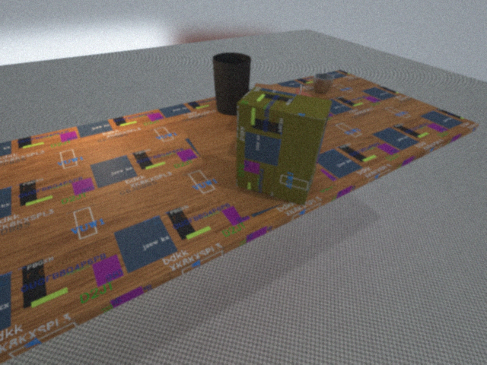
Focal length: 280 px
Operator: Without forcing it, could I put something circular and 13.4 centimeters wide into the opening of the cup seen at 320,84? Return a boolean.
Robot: false
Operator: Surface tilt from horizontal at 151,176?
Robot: 0°
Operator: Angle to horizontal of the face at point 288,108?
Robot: 1°
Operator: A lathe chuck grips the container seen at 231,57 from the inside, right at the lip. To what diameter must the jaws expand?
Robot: 12.2 centimeters
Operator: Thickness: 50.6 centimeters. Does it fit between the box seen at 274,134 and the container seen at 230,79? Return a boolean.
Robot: false
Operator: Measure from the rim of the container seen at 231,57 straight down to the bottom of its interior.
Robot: 17.4 centimeters
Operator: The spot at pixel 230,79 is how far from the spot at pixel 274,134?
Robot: 42.0 centimeters
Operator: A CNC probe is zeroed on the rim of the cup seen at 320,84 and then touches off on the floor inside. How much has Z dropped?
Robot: 6.2 centimeters
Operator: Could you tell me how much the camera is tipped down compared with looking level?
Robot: 40°
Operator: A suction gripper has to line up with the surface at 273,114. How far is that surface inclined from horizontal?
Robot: 89°
